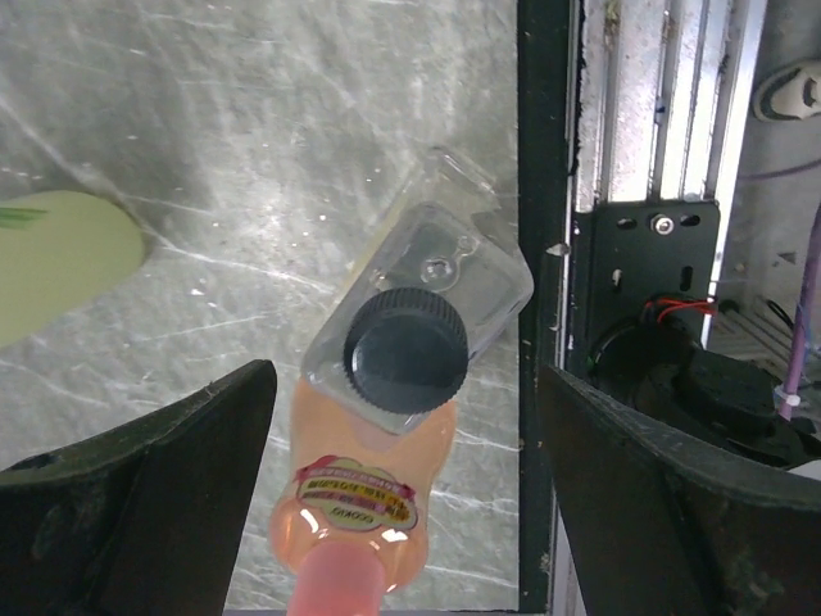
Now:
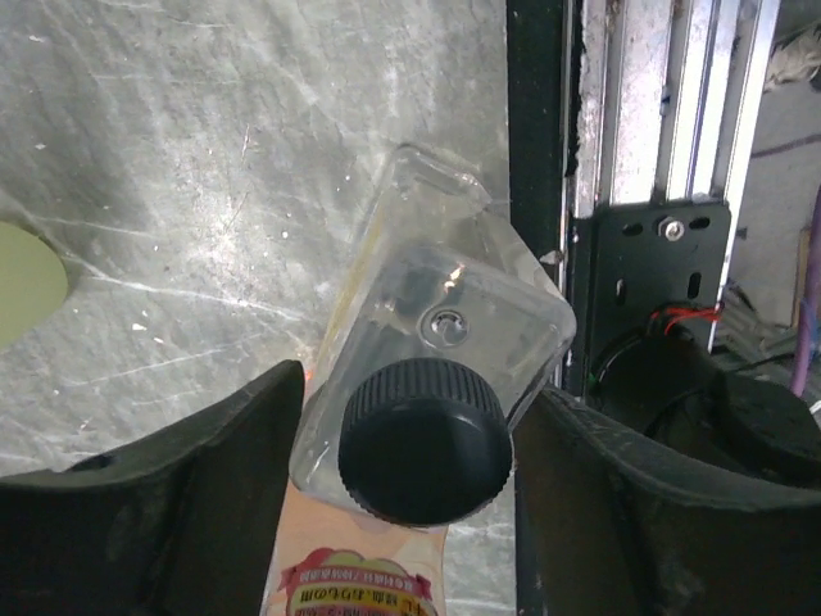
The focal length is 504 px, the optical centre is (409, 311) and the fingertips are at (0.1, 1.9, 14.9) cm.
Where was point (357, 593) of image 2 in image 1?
[353, 486]
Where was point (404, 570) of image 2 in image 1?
[394, 478]
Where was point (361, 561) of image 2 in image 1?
[359, 467]
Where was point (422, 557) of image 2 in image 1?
[412, 478]
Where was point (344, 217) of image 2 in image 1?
[373, 204]
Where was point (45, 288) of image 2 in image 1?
[125, 254]
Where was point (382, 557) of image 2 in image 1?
[377, 467]
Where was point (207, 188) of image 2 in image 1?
[260, 175]
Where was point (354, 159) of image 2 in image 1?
[383, 154]
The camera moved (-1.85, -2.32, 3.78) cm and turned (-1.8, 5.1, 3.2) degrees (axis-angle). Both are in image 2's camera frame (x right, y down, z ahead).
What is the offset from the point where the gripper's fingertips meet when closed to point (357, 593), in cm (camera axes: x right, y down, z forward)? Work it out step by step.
Same point in image 1: (353, 486)
Lens distortion: small
With the camera's turn undone = (353, 486) rotated by (1.8, -5.1, -3.2) degrees = (317, 475)
Parallax in y = 475 - 593 = -118 px
Pixels from centre = 475 - 311 = 164 px
Depth = (focal length × move down - pixels from centre × move ahead) / parallax = (504 × (-2.32) - 164 × 3.78) / (-118) = (-1169.28 - 619.92) / (-118) = -1789.2 / (-118) = 15.2 cm
Right of the camera = (x - centre x) × depth / focal length = (357 - 409) × 15.2 / 504 = -1.6 cm
Down from the camera = (y - centre y) × depth / focal length = (593 - 311) × 15.2 / 504 = 8.5 cm
From the fingertips = (right, down, depth) - fingertips = (-1.6, 8.5, 15.2) - (0.1, 1.9, 14.9) = (-1.7, 6.6, 0.3) cm
Between the fingers? no
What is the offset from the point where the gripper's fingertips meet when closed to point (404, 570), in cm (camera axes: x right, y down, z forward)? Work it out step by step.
Same point in image 1: (394, 478)
Lens distortion: small
With the camera's turn undone = (394, 478) rotated by (1.8, -5.1, -3.2) degrees = (358, 463)
Parallax in y = 463 - 570 = -107 px
Pixels from centre = 463 - 311 = 152 px
Depth = (focal length × move down - pixels from centre × move ahead) / parallax = (504 × (-2.32) - 152 × 3.78) / (-107) = (-1169.28 - 574.56) / (-107) = -1743.84 / (-107) = 16.3 cm
Right of the camera = (x - centre x) × depth / focal length = (404 - 409) × 16.3 / 504 = -0.2 cm
Down from the camera = (y - centre y) × depth / focal length = (570 - 311) × 16.3 / 504 = 8.4 cm
From the fingertips = (right, down, depth) - fingertips = (-0.2, 8.4, 16.3) - (0.1, 1.9, 14.9) = (-0.3, 6.5, 1.4) cm
Between the fingers? no
